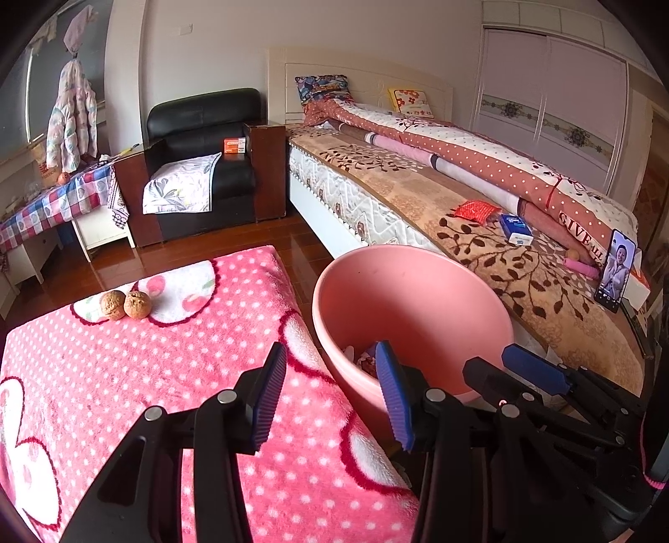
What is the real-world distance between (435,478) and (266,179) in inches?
54.85

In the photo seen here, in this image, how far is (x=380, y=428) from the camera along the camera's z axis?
261 millimetres

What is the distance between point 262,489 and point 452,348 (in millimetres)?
311

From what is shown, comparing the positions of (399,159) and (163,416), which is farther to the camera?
(399,159)

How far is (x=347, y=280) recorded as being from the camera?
0.318 m

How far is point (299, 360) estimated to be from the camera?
0.223m

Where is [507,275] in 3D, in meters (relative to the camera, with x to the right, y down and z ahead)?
(0.294, -0.014, 0.362)

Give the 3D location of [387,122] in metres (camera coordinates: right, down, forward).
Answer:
(0.225, -0.665, 0.897)

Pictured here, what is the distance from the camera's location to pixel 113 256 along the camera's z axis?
1121 millimetres

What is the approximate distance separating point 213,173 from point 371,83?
1.441m

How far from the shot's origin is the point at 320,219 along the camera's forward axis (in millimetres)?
1065

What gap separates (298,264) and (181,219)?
0.687 m

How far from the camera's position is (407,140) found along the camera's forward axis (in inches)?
31.52

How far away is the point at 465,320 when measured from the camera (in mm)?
317

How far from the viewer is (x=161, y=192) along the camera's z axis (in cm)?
99.7

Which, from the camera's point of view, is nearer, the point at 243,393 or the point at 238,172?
the point at 243,393

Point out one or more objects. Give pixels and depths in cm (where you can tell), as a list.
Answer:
- red wrapper [474,209]: 45.5 cm
- propped phone [616,272]
- pink dotted blanket [125,396]: 17.4 cm
- black armchair [202,121]: 127.1 cm
- pink bucket [419,299]: 37.1 cm
- blue tissue pack [515,229]: 40.1 cm

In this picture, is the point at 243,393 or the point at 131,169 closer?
the point at 243,393
